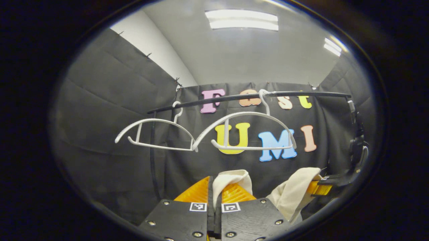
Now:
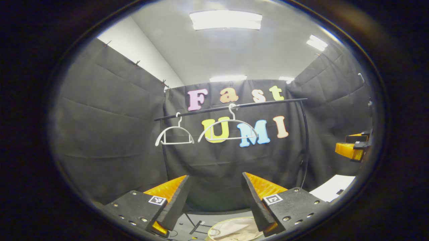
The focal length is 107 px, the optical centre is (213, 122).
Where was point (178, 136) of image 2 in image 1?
[184, 141]
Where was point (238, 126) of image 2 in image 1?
[259, 135]
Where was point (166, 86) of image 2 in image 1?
[179, 85]
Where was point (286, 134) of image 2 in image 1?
[314, 147]
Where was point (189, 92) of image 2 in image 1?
[203, 92]
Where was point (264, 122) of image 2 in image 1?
[290, 131]
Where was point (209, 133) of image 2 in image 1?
[222, 141]
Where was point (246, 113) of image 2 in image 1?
[271, 120]
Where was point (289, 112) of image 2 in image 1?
[317, 122]
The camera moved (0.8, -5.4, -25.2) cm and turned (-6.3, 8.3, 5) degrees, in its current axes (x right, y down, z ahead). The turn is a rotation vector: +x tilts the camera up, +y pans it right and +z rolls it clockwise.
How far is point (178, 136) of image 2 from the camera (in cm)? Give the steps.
In image 1: (184, 141)
Lens distortion: small
Corrected for the turn = (184, 141) rotated by (6.3, -8.3, -5) degrees = (169, 133)
Parallax in x = 169 - 178 = -9 px, too small to triangulate
Estimated depth ≈ 116.4 cm
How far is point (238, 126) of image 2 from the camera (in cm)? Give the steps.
In image 1: (259, 135)
Lens distortion: small
Corrected for the turn = (259, 135) rotated by (6.3, -8.3, -5) degrees = (242, 120)
Parallax in y = 120 - 126 = -6 px, too small to triangulate
Estimated depth ≈ 117.0 cm
